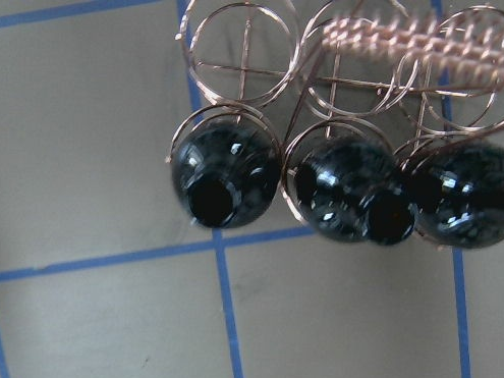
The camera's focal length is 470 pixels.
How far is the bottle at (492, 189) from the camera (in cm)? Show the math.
Physical size ≈ 6.2 cm
Endpoints: (488, 144), (497, 241)
Apparent size = √((497 - 488)² + (241 - 144)²) = 97 px
Distance from the camera = focal length · physical size / apparent size = 470 · 6.2 / 97 = 30.0 cm
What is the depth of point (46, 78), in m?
0.452
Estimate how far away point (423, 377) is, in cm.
50.0
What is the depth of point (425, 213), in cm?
32.5
